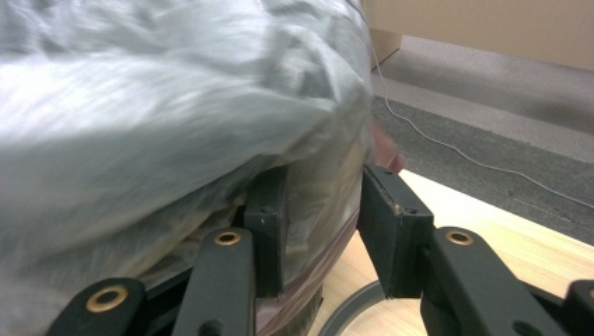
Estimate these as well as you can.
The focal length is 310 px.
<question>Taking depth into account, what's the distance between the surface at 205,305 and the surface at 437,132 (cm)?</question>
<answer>approx. 154.2 cm</answer>
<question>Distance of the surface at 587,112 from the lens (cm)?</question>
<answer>approx. 144.0 cm</answer>
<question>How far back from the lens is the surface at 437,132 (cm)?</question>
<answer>approx. 142.2 cm</answer>
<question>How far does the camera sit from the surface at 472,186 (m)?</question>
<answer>approx. 1.181 m</answer>
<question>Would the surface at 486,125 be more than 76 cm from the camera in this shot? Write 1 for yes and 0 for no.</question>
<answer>1</answer>
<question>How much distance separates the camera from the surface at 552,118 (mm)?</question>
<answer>approx. 1433 mm</answer>
